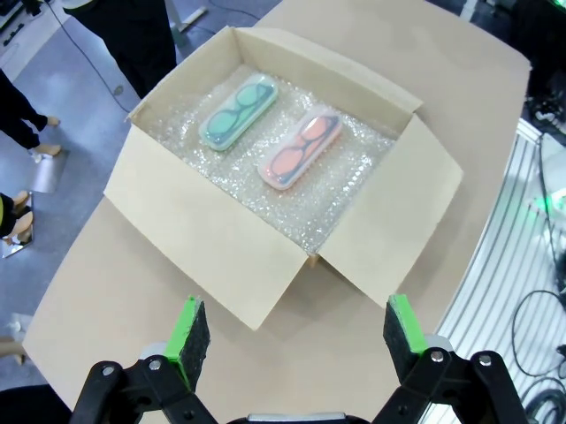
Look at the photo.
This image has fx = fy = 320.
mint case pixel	(237,111)
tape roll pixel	can't see any tape roll
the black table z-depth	not found
